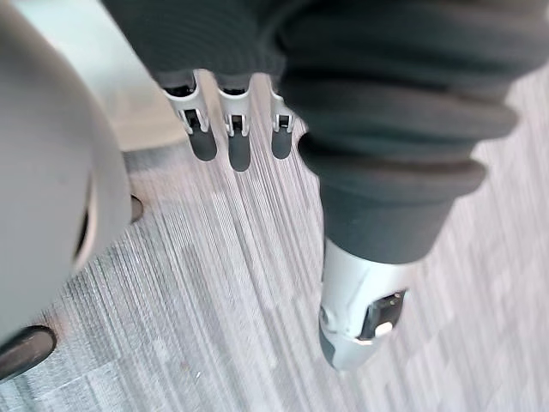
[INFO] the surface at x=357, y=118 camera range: 7.9 cm
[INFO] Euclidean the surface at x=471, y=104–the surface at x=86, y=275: 59.1 cm
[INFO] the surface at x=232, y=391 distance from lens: 58.1 cm
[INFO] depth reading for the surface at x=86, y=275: 47.7 cm
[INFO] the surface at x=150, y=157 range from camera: 52.4 cm
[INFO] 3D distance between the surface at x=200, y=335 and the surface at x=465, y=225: 104.8 cm
